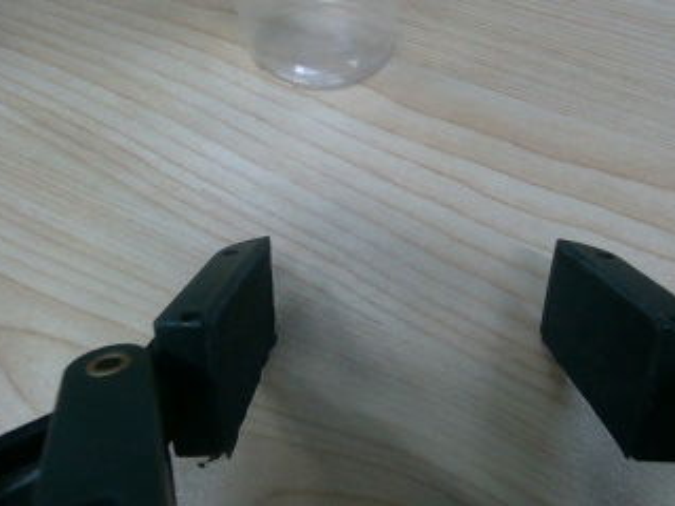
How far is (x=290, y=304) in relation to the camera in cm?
11.1

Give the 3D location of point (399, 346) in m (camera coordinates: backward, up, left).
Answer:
(-0.104, -0.021, -0.014)

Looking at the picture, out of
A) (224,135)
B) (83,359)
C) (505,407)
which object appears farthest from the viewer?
(224,135)

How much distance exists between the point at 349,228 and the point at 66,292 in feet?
0.234

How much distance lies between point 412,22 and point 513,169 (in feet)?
0.237

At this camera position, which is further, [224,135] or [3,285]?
[224,135]

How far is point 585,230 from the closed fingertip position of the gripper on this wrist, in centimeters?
5.1

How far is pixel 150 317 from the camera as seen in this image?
0.111 m

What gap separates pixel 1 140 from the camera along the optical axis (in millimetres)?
142

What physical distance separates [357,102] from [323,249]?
5.4cm

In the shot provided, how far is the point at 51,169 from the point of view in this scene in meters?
0.136

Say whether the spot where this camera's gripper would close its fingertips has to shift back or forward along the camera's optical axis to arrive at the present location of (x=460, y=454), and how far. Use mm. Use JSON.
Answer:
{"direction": "back", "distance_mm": 19}

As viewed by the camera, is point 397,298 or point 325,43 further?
point 325,43

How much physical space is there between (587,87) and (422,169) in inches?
2.55

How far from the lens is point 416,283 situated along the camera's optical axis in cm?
11.2

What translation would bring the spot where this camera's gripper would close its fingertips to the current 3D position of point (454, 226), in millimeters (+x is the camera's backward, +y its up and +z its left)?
(-7, 13, -15)

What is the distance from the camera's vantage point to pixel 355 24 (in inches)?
6.30

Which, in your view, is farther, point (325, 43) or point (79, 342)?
point (325, 43)

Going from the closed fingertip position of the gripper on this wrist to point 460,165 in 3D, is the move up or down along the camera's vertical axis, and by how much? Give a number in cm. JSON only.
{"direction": "up", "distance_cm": 3.1}

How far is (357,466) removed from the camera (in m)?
0.093

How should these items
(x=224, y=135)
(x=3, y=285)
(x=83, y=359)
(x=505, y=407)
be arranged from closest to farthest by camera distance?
1. (x=83, y=359)
2. (x=505, y=407)
3. (x=3, y=285)
4. (x=224, y=135)

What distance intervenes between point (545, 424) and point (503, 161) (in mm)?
72

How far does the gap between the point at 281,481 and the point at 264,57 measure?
0.412ft

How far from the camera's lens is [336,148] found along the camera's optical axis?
0.440ft

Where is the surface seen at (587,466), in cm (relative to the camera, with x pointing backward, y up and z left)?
(-9.0, -4.4, -5.1)

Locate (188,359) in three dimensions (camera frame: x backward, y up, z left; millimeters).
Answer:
(-64, -15, 20)

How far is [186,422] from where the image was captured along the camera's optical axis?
6.8cm
